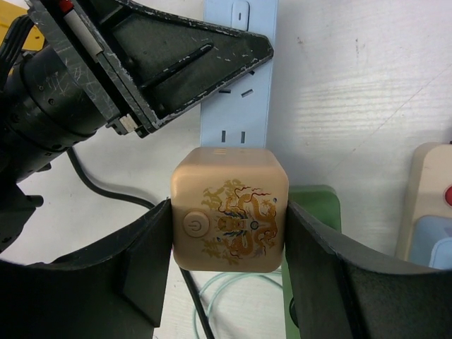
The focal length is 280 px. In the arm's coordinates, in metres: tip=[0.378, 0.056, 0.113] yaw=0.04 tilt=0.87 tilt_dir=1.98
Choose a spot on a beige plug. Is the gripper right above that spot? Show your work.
Beige plug: pixel (229, 192)
Going straight down, the gripper lands at: (229, 207)
Offset right in the image ≈ 0.009 m
Offset up in the image ≈ 0.012 m
Image right, in the arm's axes = (cos(yaw), sin(yaw)) = (cos(0.04), sin(0.04)) = (0.999, 0.040)
Image up, in the arm's axes = (-sin(yaw), cos(yaw)) = (-0.040, 0.999)
Move = offset right · image right + offset up · image up = 0.009 · (0.999, 0.040) + 0.012 · (-0.040, 0.999) = (0.009, 0.012) m
Target = tip + move = (0.378, 0.056) + (0.009, 0.012) = (0.387, 0.068) m
Distance to move = √(0.009² + 0.012²) = 0.015 m
Lined up (within 0.02 m)? 0.015 < 0.02, so yes
